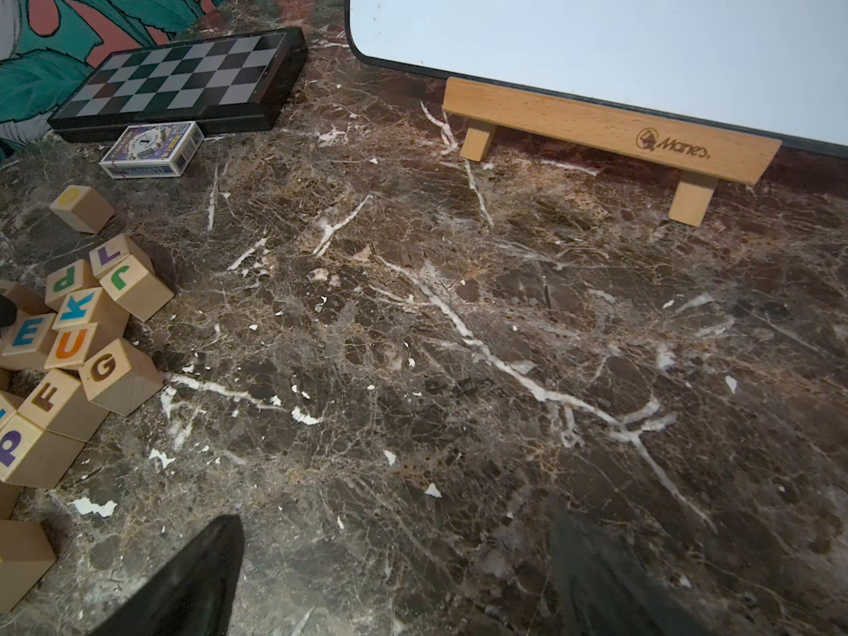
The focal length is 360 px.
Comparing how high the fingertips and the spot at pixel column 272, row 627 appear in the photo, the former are higher.
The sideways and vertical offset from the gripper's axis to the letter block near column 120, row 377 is 0.169 meters left and 0.036 meters down.
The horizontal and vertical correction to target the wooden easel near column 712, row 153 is 0.180 meters right and 0.081 meters up.
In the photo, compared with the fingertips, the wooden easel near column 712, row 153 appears higher.
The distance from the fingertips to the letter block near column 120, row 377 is 0.211 meters.
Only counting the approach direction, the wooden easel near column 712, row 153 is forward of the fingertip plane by 0.160 meters.
